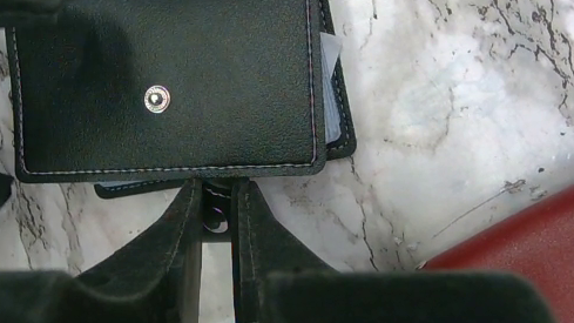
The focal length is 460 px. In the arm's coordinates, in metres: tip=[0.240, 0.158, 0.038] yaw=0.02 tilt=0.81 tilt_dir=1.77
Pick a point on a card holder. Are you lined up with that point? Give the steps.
Card holder: at (215, 36)
Spot straight below the gripper: (227, 190)
Offset right in the image ≈ -0.002 m
Offset up in the image ≈ 0.049 m
Image right, in the arm's axes = (cos(yaw), sin(yaw)) = (cos(0.02), sin(0.02)) = (1.000, 0.020)
Image up, in the arm's axes = (-sin(yaw), cos(yaw)) = (-0.020, 1.000)
Move = offset right · image right + offset up · image up = -0.002 · (1.000, 0.020) + 0.049 · (-0.020, 1.000) = (-0.003, 0.049) m
Target = tip + move = (0.240, 0.158) + (-0.003, 0.049) = (0.237, 0.207) m
Length of the move = √((-0.003)² + 0.049²) = 0.049 m
Lined up (within 0.02 m)? 0.049 ≥ 0.02, so no
